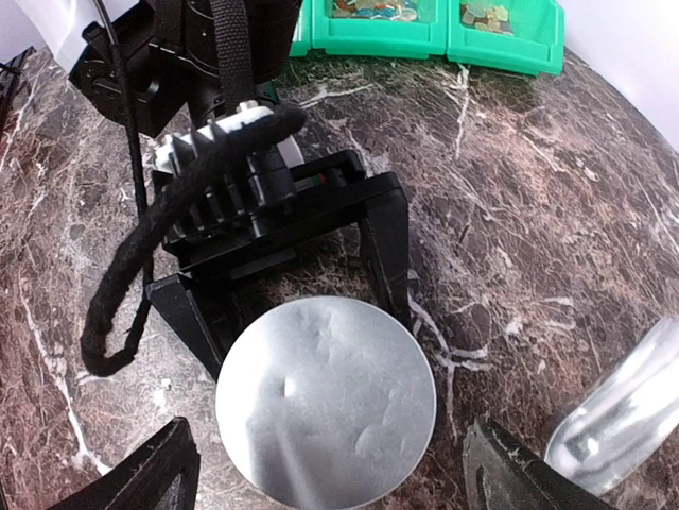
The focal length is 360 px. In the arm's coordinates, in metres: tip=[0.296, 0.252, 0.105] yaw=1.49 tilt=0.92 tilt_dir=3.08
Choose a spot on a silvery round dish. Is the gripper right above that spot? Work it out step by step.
Silvery round dish: pixel (326, 404)
Where the gripper would land: (332, 438)
Gap right in the image ≈ -0.002 m
Gap up in the image ≈ 0.013 m
Image right, in the arm's axes = (cos(yaw), sin(yaw)) = (cos(1.49), sin(1.49)) = (0.081, 0.997)
Image up, in the arm's axes = (-sin(yaw), cos(yaw)) = (-0.997, 0.081)
Move = gap right · image right + gap up · image up = -0.002 · (0.081, 0.997) + 0.013 · (-0.997, 0.081) = (-0.013, -0.001) m
Goal = tip + move = (0.296, 0.252) + (-0.013, -0.001) = (0.283, 0.251) m
Length of the move = √((-0.013)² + (-0.001)²) = 0.013 m
Lined up (within 0.02 m)? 0.013 < 0.02, so yes
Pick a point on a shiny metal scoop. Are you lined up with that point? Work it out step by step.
Shiny metal scoop: pixel (613, 430)
Where the gripper would land: (332, 438)
Gap right in the image ≈ 0.148 m
Gap up in the image ≈ -0.016 m (as if seen from straight overhead; perspective puts the point's pixel above the landing spot)
Image right, in the arm's axes = (cos(yaw), sin(yaw)) = (cos(1.49), sin(1.49)) = (0.081, 0.997)
Image up, in the arm's axes = (-sin(yaw), cos(yaw)) = (-0.997, 0.081)
Move = gap right · image right + gap up · image up = 0.148 · (0.081, 0.997) + (-0.016) · (-0.997, 0.081) = (0.028, 0.146) m
Goal = tip + move = (0.296, 0.252) + (0.028, 0.146) = (0.324, 0.398) m
Length of the move = √(0.028² + 0.146²) = 0.149 m
Lined up (within 0.02 m)? 0.149 ≥ 0.02, so no
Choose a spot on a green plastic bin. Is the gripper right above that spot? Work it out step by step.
Green plastic bin: pixel (534, 52)
Where the gripper would land: (332, 438)
Gap right in the image ≈ 0.193 m
Gap up in the image ≈ 0.299 m
Image right, in the arm's axes = (cos(yaw), sin(yaw)) = (cos(1.49), sin(1.49)) = (0.081, 0.997)
Image up, in the arm's axes = (-sin(yaw), cos(yaw)) = (-0.997, 0.081)
Move = gap right · image right + gap up · image up = 0.193 · (0.081, 0.997) + 0.299 · (-0.997, 0.081) = (-0.282, 0.217) m
Goal = tip + move = (0.296, 0.252) + (-0.282, 0.217) = (0.014, 0.469) m
Length of the move = √((-0.282)² + 0.217²) = 0.356 m
Lined up (within 0.02 m)? 0.356 ≥ 0.02, so no
